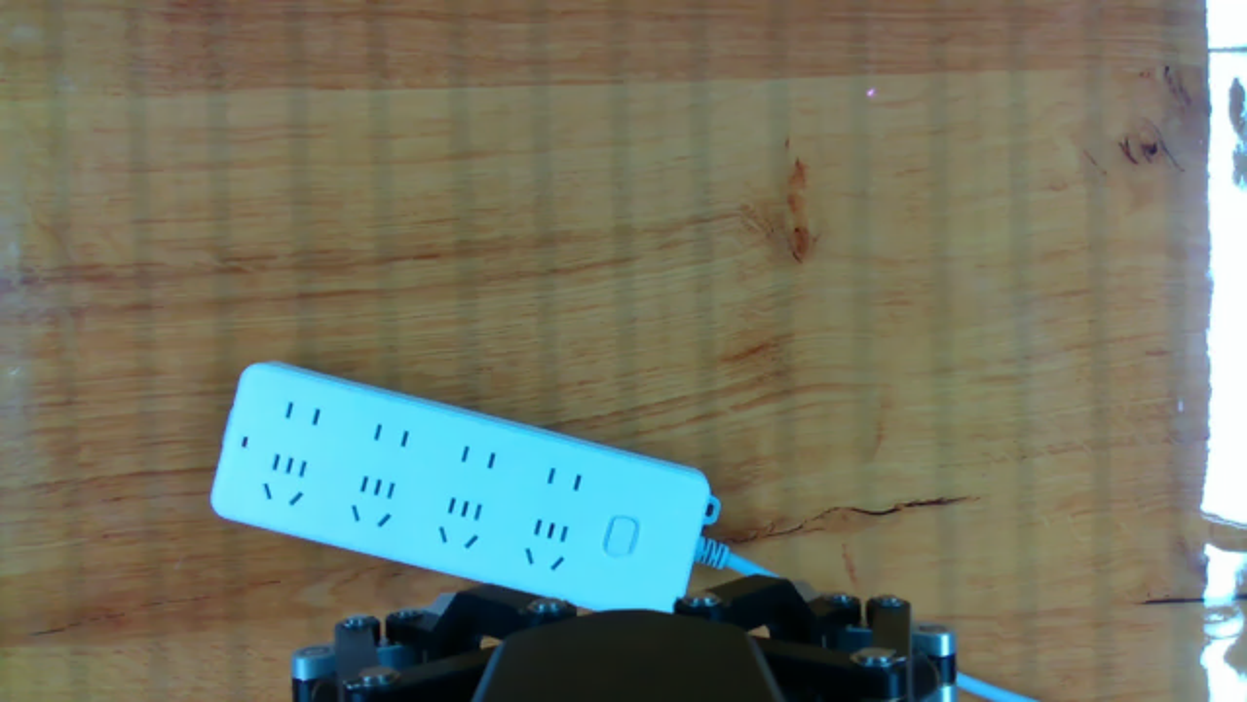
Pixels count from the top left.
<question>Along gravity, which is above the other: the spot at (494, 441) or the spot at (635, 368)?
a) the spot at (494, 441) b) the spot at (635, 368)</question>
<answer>a)</answer>
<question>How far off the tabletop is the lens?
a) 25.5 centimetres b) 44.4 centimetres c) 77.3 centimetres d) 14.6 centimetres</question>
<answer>b)</answer>
